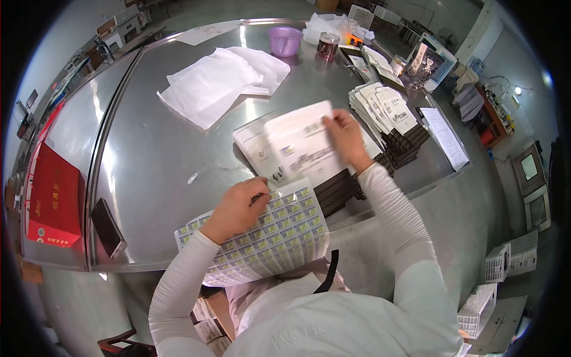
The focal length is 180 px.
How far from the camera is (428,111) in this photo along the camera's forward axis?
1.947ft

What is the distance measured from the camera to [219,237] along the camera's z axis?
265mm

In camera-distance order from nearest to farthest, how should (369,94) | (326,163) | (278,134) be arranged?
(278,134)
(326,163)
(369,94)

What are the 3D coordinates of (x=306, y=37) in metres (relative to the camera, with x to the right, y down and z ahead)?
(0.107, -0.702, 0.668)

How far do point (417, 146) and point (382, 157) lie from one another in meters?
0.145

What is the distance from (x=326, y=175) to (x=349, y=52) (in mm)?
670

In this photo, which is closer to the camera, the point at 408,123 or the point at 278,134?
the point at 278,134

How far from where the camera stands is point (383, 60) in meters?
0.602

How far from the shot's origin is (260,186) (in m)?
0.320

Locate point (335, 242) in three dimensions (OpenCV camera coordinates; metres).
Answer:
(0.322, 0.375, 1.092)

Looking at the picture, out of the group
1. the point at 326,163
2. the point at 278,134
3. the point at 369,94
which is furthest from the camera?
the point at 369,94

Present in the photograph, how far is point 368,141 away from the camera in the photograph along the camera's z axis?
0.470 metres

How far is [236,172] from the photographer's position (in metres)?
0.402

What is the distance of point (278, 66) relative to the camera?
21.60 inches

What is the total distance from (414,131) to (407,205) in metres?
0.355

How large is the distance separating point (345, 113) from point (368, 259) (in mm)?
1078

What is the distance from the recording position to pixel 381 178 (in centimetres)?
30.2

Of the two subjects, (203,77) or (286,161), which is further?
(203,77)

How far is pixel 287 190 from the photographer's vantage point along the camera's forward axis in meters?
0.337

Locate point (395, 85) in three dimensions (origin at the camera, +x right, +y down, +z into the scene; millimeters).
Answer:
(415, -368, 525)

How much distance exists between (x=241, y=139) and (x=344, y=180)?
0.238 metres

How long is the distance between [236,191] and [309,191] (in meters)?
0.134

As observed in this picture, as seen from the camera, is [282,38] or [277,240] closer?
[277,240]
